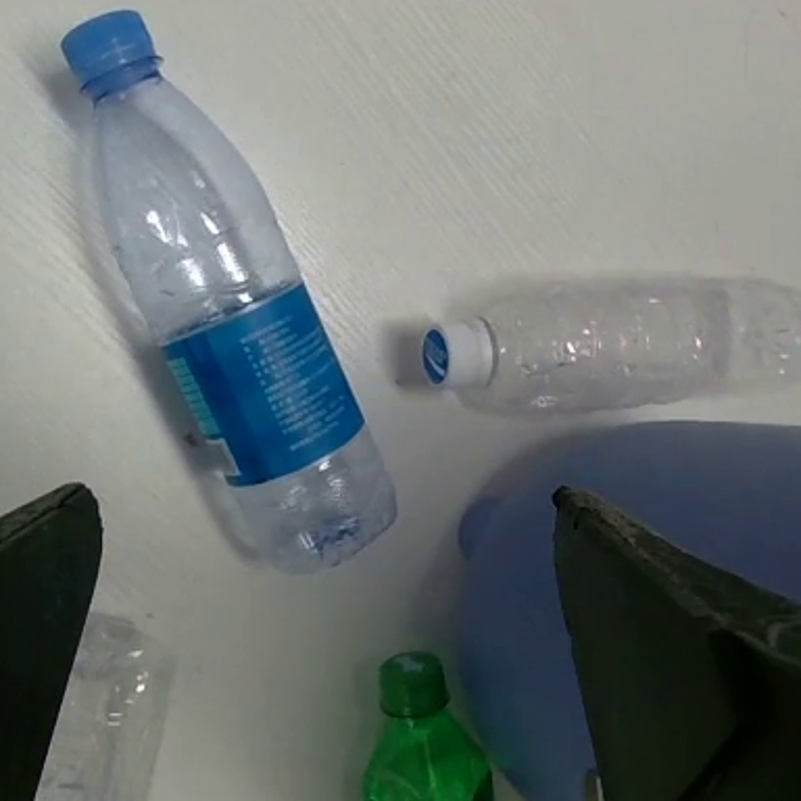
Operator: Across, is the labelled bottle located at (205, 257) bigger than 1.3 inches? Return a boolean.
Robot: True
Operator: How big is the labelled bottle located at (205, 257) along its longest side? I need it in inches. Answer in a sentence.
Robot: My estimate is 9.3 inches.
Operator: What's the distance from my viewpoint to the labelled bottle located at (205, 257)? I need it in inches. Answer in a sentence.
Robot: I'd estimate 12.7 inches.
